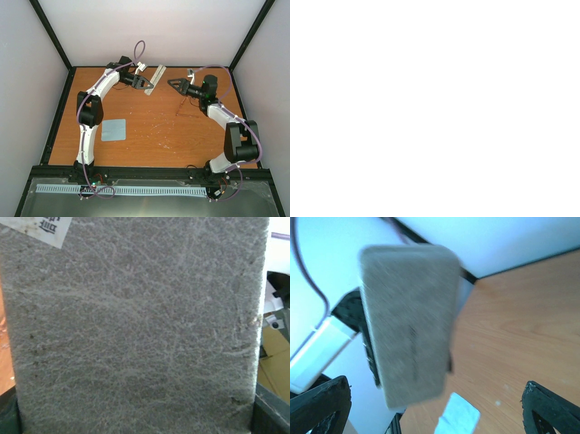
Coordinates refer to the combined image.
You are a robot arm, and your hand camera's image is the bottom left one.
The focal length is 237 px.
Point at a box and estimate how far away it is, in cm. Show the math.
Position in the image: (131, 301)
Edges: (3, 295), (263, 295)
Span in the image = 263 - 3 = 260 px
True span ≈ 6.2 cm
Depth = focal length · true span / span in the image = 237 · 6.2 / 260 = 5.7 cm
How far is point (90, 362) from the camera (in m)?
0.061
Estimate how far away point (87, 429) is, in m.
0.065
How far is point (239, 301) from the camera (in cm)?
5.5
